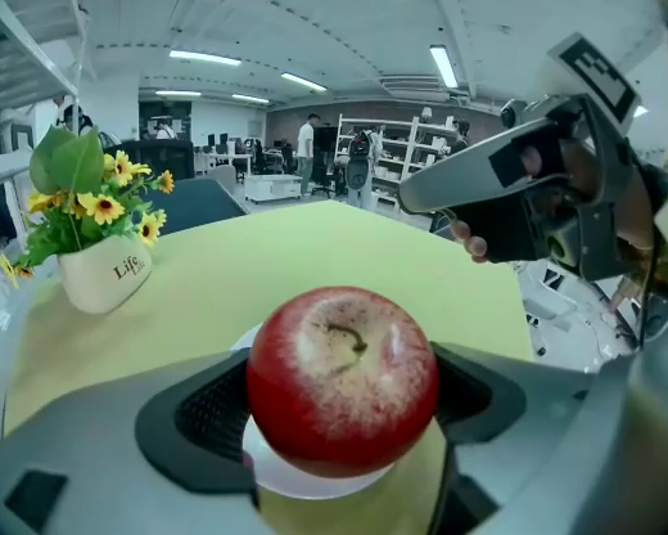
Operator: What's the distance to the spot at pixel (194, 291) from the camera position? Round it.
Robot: 21 cm
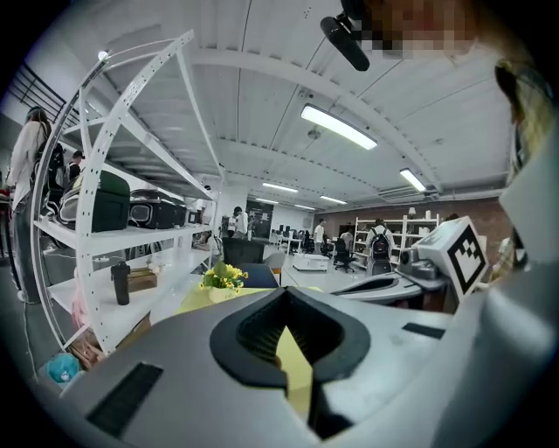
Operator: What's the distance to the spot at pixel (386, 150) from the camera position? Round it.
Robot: 197 cm
